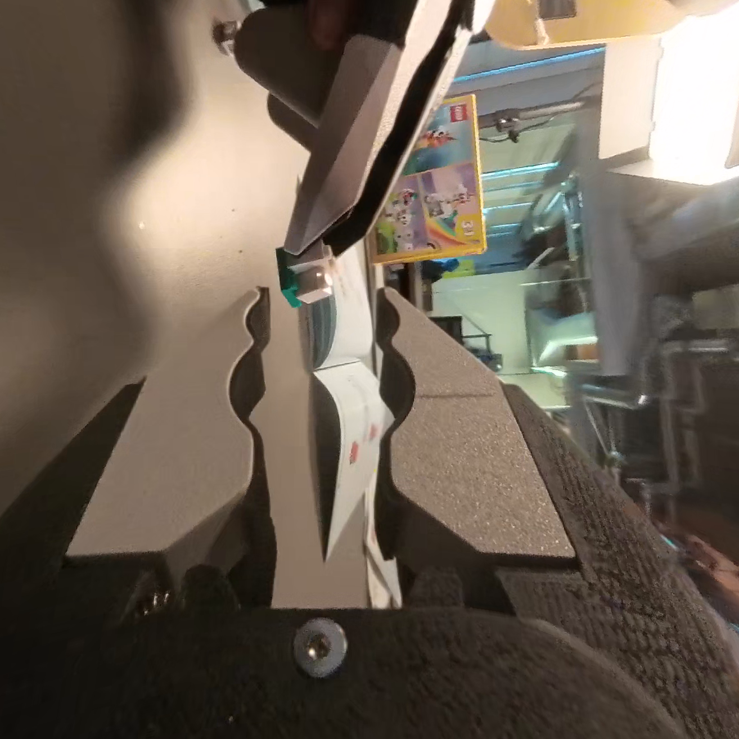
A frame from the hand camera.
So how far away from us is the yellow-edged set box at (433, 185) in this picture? 22.2 in.
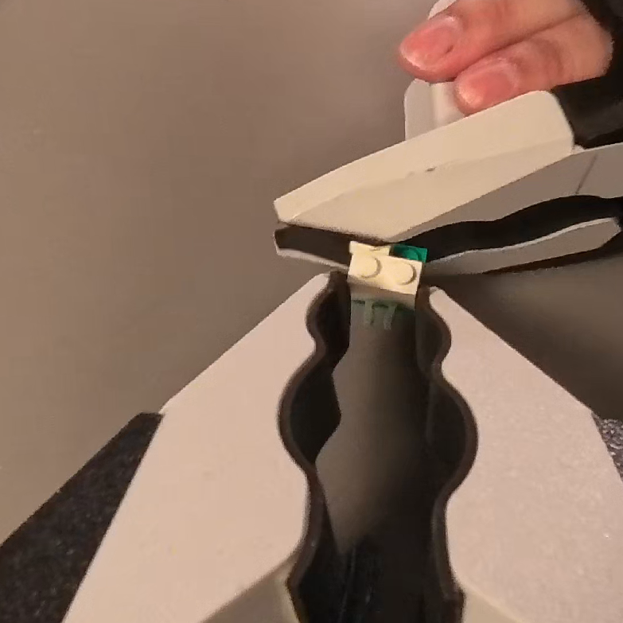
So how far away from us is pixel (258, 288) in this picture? 6.8 in.
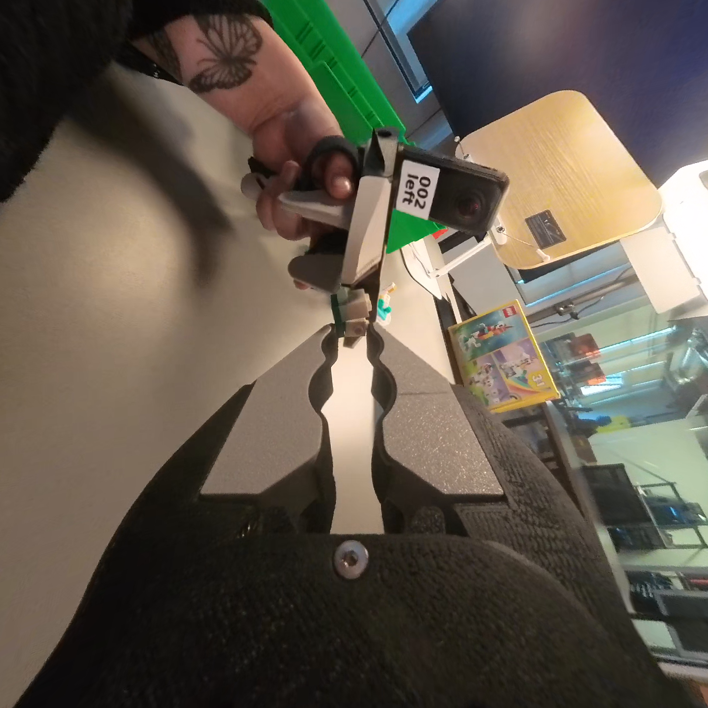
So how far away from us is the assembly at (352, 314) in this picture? 5.4 in.
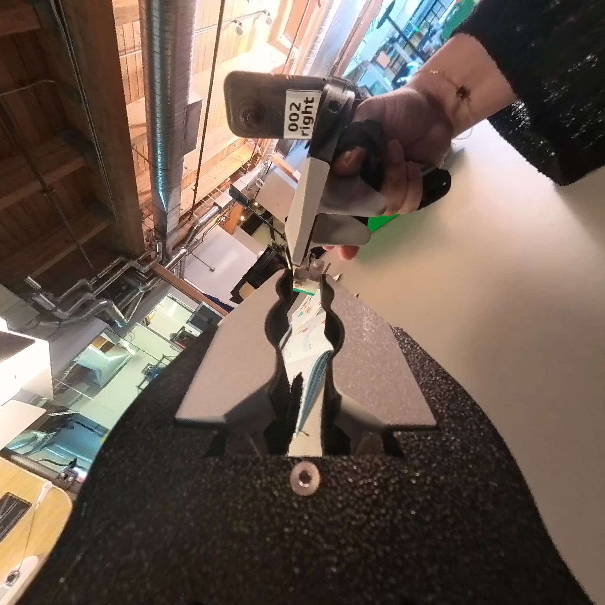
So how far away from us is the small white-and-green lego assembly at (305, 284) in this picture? 5.8 in.
